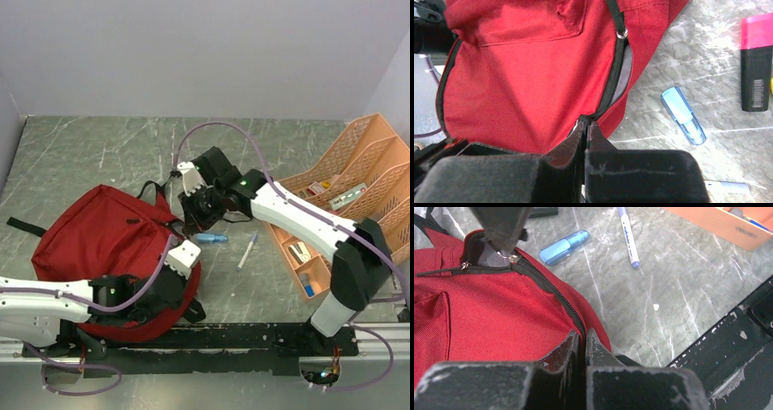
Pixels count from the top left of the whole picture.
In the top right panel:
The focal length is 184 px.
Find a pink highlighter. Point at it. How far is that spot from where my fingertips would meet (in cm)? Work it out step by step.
Where the fingertips would meet: pixel (589, 123), depth: about 14.9 cm
Pink highlighter: pixel (757, 63), depth: about 19.6 cm
Ahead = object depth - fingertip depth = 19.6 - 14.9 = 4.7 cm
Right of the fingertips: about 17.8 cm
Down from the fingertips: about -5.9 cm
Total distance = sqrt(ahead^2 + right^2 + down^2) = sqrt(4.7^2 + 17.8^2 + (-5.9)^2) = 19.3 cm
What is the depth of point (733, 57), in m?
0.21
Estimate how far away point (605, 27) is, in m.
0.19
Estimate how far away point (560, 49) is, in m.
0.20
